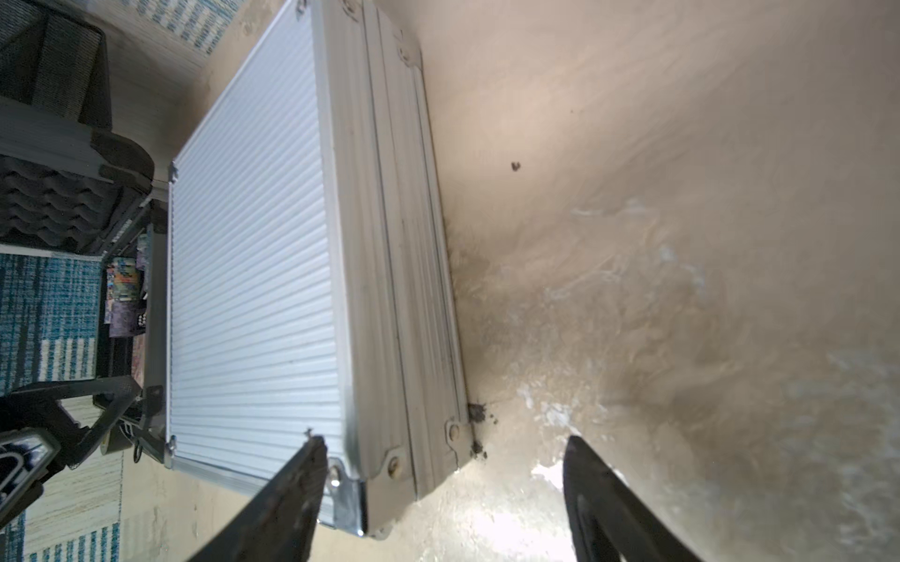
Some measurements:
Operator: How far is the ribbed silver case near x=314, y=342 laterally from where the fingertips are? I need it in centimeters.
Robot: The arm's lateral step to align the jaws with the ribbed silver case is 5.3 cm to the left.
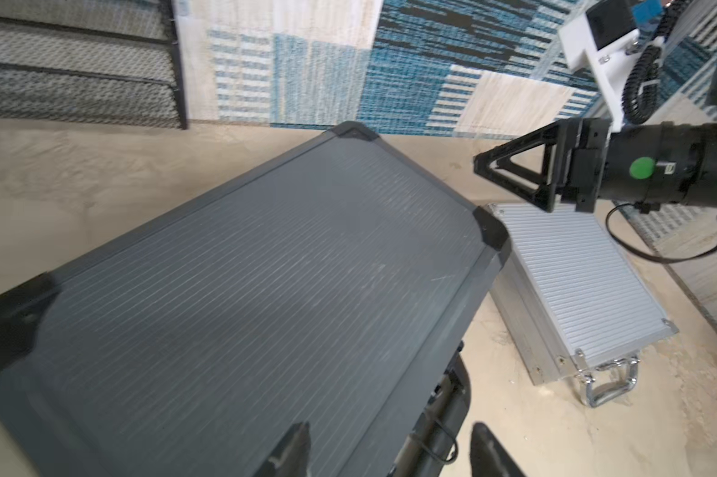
Operator: How far is the handle near x=600, y=398 laterally from where the fingertips are? I need it in centimeters.
Robot: The arm's lateral step to align the jaws with the handle near x=600, y=398 is 25.0 cm to the right.
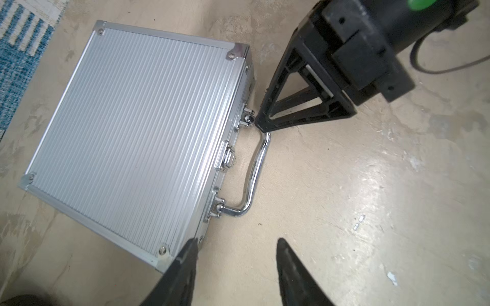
Operator: How far is the ribbed silver case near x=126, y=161 laterally from where the fingertips are? I need it in centimeters.
Robot: The arm's lateral step to align the jaws with the ribbed silver case is 10.8 cm to the left.
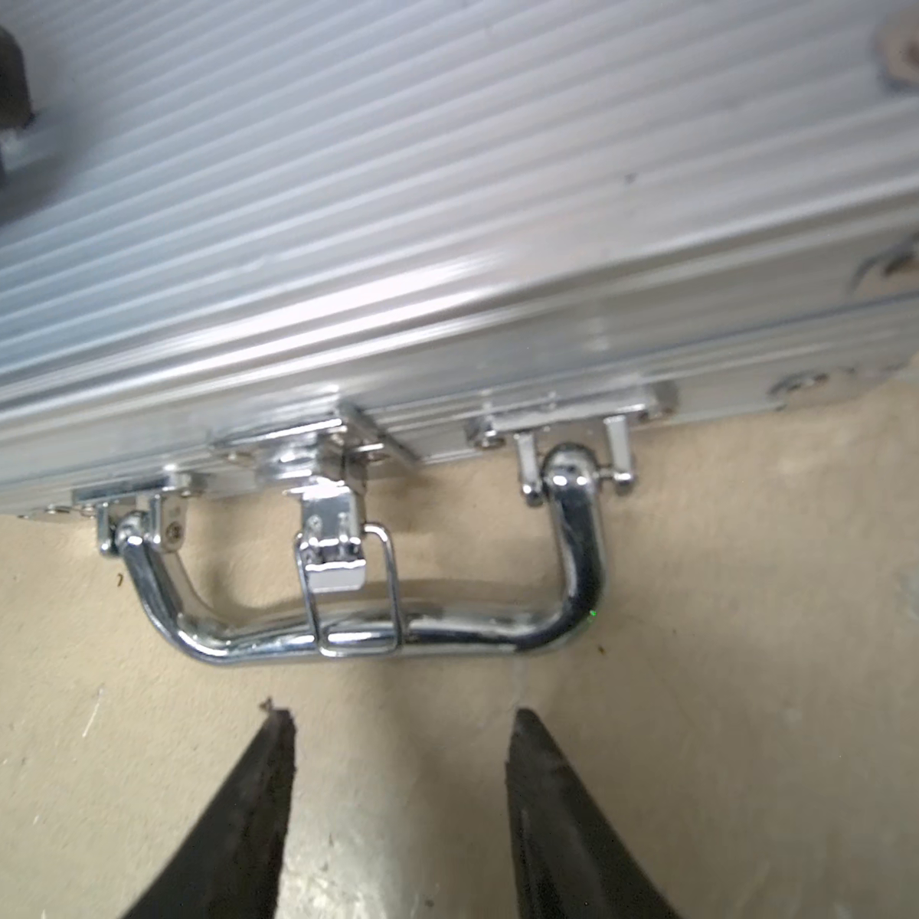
Operator: How far is the chrome handle near x=345, y=626 laterally from where the fingertips are? I need it in centimeters.
Robot: The arm's lateral step to align the jaws with the chrome handle near x=345, y=626 is 1.4 cm to the left.
